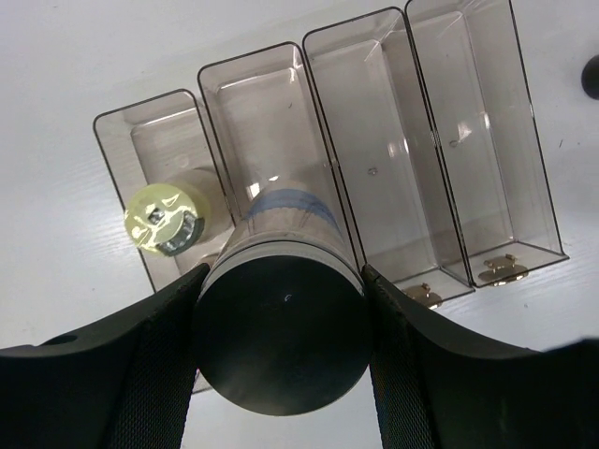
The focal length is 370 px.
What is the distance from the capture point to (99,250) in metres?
0.336

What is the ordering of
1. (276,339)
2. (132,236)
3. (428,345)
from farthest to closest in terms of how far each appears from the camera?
(132,236), (276,339), (428,345)

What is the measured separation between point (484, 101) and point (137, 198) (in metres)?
0.306

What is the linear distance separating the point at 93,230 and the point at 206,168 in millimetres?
118

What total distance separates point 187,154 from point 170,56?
0.084 meters

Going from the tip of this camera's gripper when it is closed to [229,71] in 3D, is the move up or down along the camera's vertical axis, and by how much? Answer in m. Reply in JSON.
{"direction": "up", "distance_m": 0.142}

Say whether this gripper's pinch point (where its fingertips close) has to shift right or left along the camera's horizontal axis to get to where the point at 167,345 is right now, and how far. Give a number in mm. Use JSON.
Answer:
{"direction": "left", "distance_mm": 31}

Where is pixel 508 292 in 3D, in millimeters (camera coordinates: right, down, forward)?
(208, 64, 362)

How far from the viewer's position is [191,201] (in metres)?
0.226

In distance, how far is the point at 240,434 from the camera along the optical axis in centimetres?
37.0

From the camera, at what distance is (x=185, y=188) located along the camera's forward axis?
0.230 meters

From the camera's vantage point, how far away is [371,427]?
1.235 ft

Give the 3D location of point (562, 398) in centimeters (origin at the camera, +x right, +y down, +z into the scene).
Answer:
(2.7, 1.7, 3.7)

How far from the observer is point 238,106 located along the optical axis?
1.062ft

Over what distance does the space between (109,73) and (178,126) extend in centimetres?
7.3

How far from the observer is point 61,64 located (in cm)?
31.1

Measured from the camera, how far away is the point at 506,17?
324mm

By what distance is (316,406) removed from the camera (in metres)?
0.116

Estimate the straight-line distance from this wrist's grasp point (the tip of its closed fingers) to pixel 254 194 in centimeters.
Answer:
19.5

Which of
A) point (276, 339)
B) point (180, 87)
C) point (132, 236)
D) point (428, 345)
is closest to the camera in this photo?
point (428, 345)

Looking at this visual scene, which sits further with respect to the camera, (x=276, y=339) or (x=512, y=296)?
(x=512, y=296)

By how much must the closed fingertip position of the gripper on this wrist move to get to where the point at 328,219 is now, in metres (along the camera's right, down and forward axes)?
(0.020, -0.021, 0.030)

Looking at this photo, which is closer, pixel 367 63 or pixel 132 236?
pixel 132 236

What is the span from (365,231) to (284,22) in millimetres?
198

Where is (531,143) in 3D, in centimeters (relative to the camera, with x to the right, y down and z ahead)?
(21.7, -7.9, 34.2)

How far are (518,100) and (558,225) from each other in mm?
127

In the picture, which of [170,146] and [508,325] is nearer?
[170,146]
